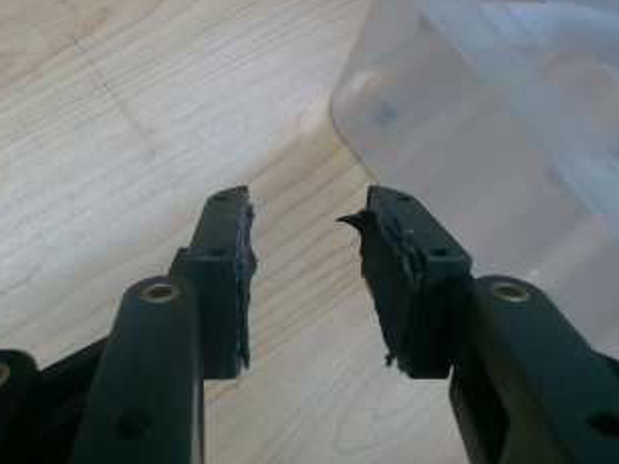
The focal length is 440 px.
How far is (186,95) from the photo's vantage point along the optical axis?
0.660 ft

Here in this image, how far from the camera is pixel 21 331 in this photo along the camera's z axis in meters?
0.161

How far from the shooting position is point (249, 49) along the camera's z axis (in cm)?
21.5

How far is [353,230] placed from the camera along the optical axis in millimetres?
203

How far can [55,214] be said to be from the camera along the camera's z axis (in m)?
0.174

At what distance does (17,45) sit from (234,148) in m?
0.110

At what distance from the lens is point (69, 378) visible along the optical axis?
6.6 cm

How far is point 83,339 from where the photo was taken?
165 mm

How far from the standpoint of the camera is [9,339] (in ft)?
0.521

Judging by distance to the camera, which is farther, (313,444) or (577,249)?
(313,444)

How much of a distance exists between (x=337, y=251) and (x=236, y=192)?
0.090m

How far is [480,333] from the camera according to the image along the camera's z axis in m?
0.074

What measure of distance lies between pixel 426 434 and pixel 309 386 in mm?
54

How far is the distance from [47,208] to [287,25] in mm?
146

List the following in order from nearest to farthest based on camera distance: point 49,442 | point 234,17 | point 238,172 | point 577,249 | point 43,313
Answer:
point 49,442 → point 577,249 → point 43,313 → point 238,172 → point 234,17

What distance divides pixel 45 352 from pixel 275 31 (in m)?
0.181

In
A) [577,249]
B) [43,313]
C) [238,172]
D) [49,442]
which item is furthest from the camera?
[238,172]

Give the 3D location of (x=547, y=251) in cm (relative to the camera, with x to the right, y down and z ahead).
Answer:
(7.9, 0.6, 15.2)

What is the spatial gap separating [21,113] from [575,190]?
0.209 meters

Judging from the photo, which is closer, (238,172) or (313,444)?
(313,444)

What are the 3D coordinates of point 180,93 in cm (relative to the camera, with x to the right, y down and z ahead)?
(-6.1, -6.5, 20.1)

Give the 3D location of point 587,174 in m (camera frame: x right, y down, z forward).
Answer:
(0.071, -0.015, 0.117)

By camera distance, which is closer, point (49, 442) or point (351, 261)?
point (49, 442)
